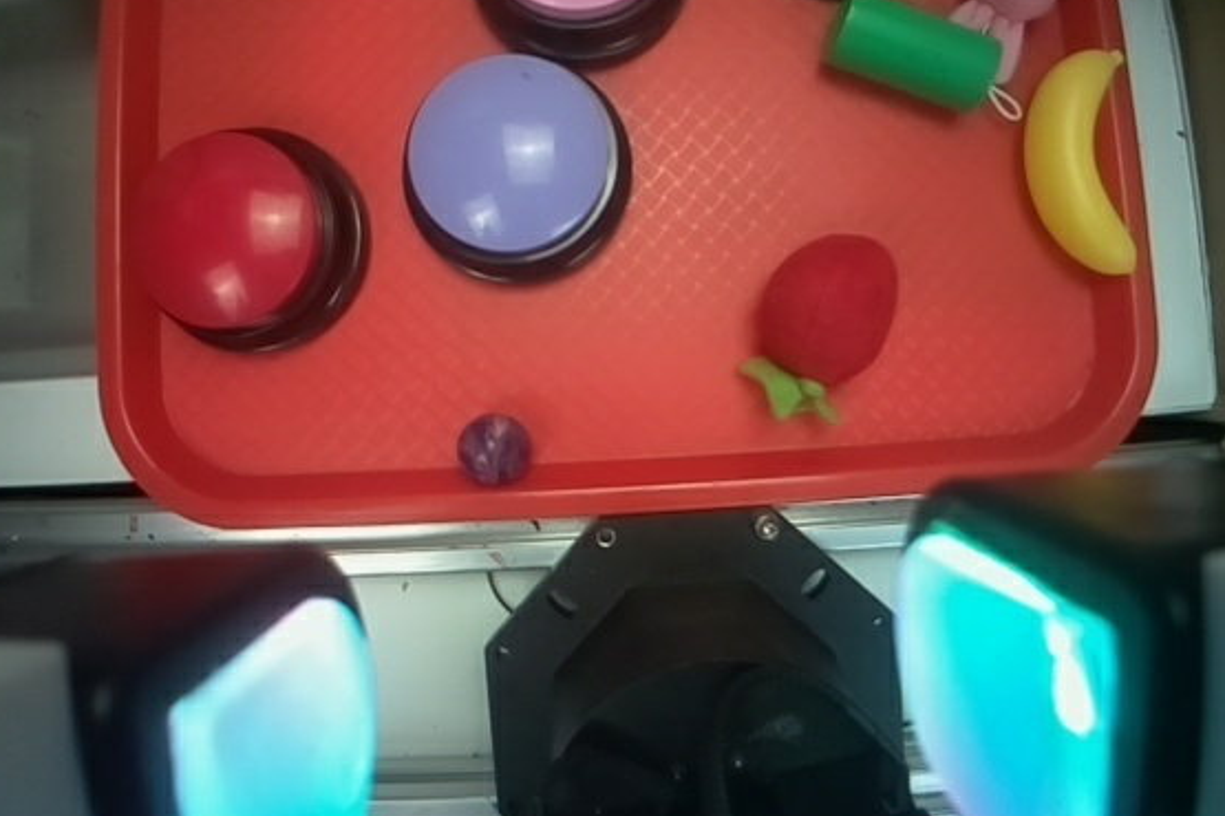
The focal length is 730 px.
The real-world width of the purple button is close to 79 mm.
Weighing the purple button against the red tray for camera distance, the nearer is the purple button.
